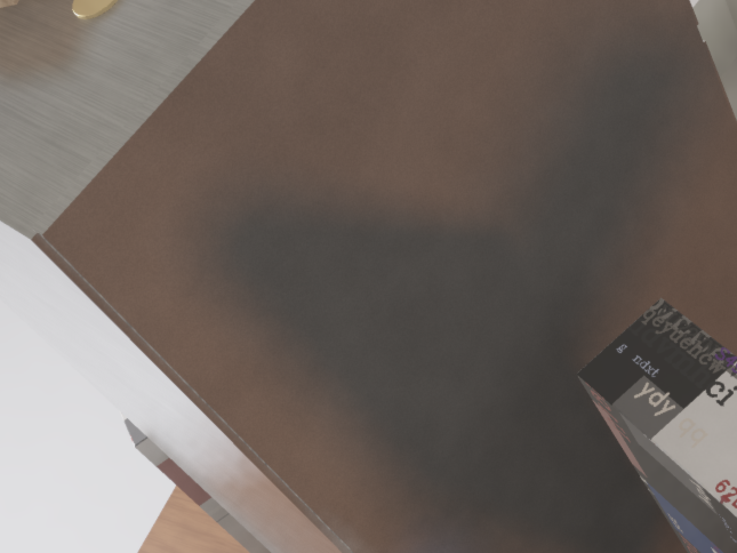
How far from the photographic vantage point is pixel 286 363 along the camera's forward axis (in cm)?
64.2

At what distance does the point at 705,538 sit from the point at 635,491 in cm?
12.0

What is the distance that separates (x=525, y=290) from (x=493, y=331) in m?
0.03

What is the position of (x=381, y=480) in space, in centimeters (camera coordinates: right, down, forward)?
(0.6, 9.6, 71.1)

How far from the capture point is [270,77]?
0.58m

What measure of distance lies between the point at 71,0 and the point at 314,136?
11.6cm

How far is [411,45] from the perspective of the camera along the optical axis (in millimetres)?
628

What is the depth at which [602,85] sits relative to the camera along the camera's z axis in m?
0.72

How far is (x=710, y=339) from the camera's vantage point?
2.265 ft

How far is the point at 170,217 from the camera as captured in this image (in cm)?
57.4

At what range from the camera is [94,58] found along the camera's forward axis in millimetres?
591

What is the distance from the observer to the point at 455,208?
0.68 meters

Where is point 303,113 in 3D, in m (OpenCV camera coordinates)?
(-0.026, -0.065, 0.601)

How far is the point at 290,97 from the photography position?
0.59m

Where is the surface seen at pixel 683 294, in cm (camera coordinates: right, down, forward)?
(17.5, 1.0, 83.3)
